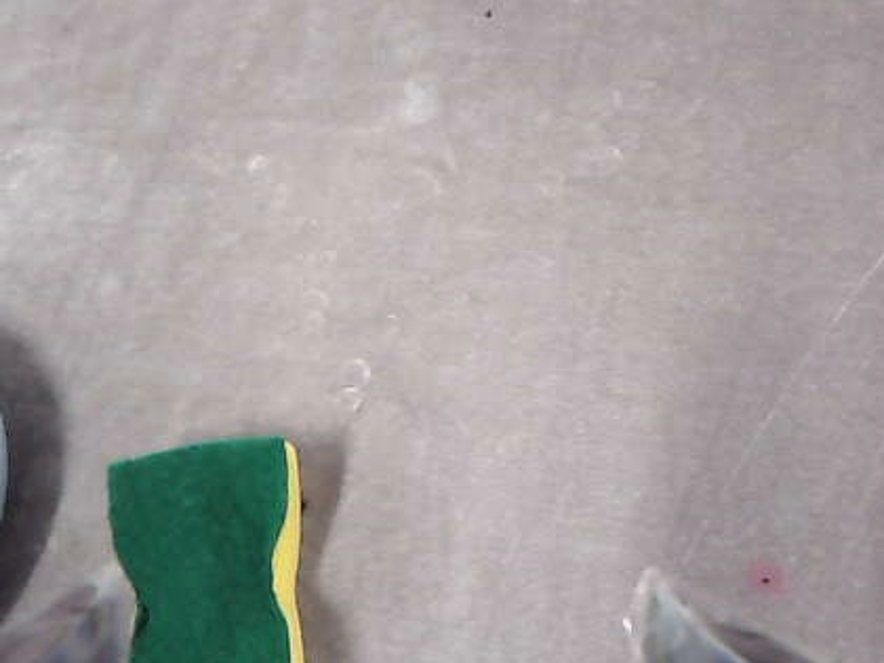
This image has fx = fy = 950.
side-to-side offset of the cloth near 211,598 from fingertips
Answer: Looks like 2.2 in left.
Would the cloth near 211,598 remain out ahead of the end effector after it moves 4 in forward?
Answer: yes
